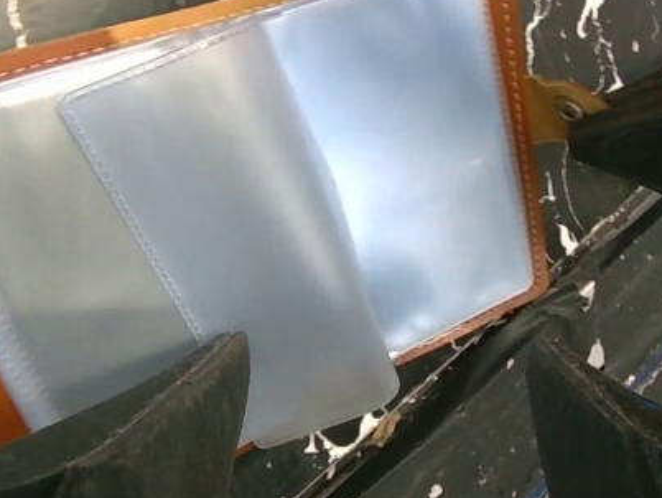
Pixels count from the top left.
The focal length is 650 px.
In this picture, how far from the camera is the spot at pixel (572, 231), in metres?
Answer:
0.232 metres
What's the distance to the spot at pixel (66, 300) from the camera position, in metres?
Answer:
0.135 metres
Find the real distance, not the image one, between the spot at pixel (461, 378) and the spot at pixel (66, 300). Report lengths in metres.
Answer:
0.137 metres
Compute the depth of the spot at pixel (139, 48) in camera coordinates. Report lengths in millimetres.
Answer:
131 millimetres
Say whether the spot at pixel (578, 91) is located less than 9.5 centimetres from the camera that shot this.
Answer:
no
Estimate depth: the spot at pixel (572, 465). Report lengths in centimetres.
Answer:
10.6 centimetres
